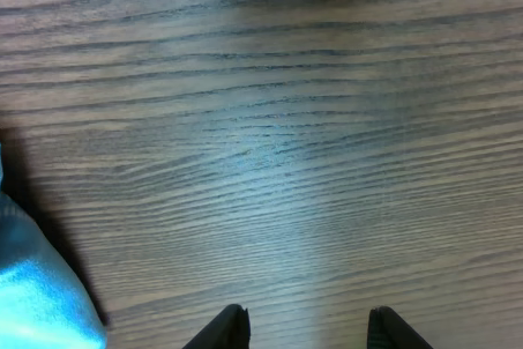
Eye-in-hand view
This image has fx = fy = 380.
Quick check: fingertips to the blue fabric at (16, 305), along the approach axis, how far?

The blue fabric at (16, 305): 2.6 in.

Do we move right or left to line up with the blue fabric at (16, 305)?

That's left.

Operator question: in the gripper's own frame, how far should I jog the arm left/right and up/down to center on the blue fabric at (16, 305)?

You'd move 5.5 in to the left and 2.1 in down.

